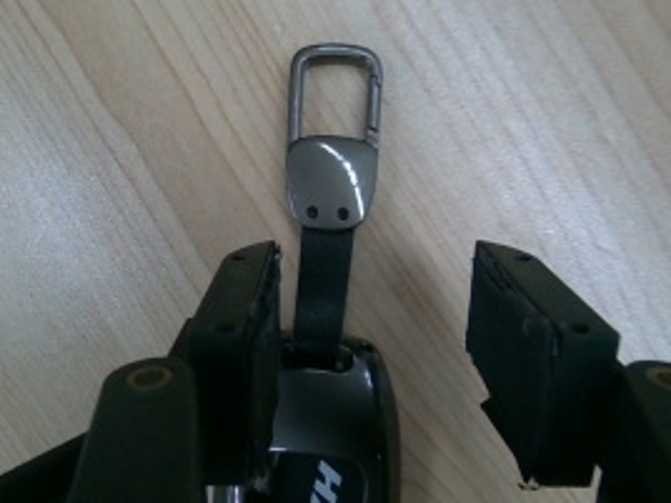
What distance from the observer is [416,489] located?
0.133 meters

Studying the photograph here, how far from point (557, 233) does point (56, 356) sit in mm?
126

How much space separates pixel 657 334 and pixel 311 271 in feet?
0.274

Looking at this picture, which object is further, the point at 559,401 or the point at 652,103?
the point at 652,103

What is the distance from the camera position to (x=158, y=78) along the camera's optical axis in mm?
131

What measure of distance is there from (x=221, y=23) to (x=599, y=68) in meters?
0.089

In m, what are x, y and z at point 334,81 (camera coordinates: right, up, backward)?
(0.000, 0.040, -0.129)

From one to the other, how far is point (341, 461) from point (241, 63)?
93 millimetres

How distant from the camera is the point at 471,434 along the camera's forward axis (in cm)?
13.2

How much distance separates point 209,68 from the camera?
130 millimetres

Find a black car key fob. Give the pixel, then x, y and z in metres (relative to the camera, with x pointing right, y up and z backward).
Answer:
[334,456], at (0.000, -0.040, -0.106)

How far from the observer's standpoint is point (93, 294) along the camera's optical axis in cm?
13.3

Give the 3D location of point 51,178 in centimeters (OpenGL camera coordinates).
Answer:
(-7.0, 1.8, -13.2)

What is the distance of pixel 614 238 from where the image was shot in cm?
12.9

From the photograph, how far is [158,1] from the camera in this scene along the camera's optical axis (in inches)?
5.11

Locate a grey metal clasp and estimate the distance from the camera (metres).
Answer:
[339,118], 0.129 metres

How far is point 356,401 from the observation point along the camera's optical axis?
0.112 metres

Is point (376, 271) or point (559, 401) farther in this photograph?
point (376, 271)
